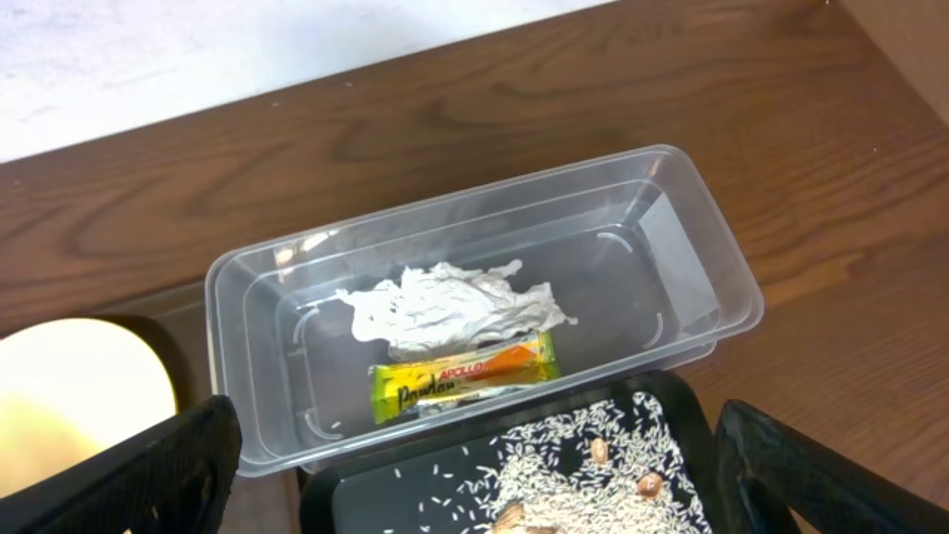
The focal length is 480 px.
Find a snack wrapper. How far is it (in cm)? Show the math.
Location: (479, 373)
Edges: (370, 396), (553, 351)
Span in pixels = √((553 − 370)² + (396 − 351)²) = 188 px
Physical span ≈ 13.4 cm
Depth = focal length × physical span ÷ span in pixels = 480 × 13.4 ÷ 188 = 34.2 cm
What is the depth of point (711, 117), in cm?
45.9
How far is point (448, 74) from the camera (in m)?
0.48
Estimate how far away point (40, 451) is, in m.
0.34
